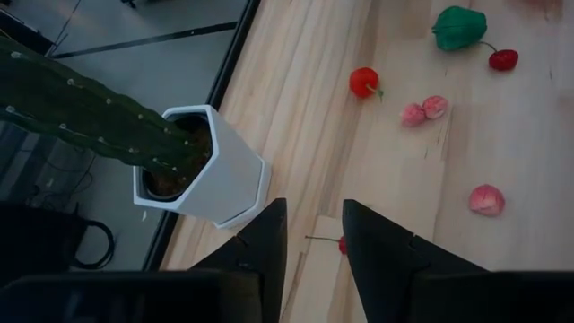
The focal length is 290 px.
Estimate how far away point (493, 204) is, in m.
0.28
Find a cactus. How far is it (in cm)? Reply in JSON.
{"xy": [58, 103], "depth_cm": 22.3}
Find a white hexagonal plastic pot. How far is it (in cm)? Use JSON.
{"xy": [224, 196], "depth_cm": 35.6}
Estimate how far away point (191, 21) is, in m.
2.40
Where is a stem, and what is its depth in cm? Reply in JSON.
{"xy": [308, 237], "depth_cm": 37.4}
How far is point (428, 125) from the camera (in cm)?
35.2
